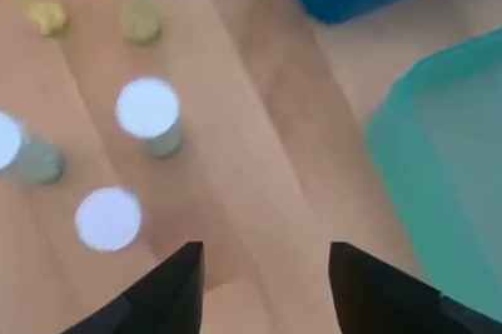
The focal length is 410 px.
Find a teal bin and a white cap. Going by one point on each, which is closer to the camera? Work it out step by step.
Teal bin: pixel (501, 128), depth ≈ 24.9 cm
White cap: pixel (109, 212), depth ≈ 16.5 cm
Comparison: 16.5 < 24.9
Closer to the camera: white cap
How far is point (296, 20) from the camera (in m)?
0.246
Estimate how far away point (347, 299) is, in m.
0.093
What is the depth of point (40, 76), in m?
0.231
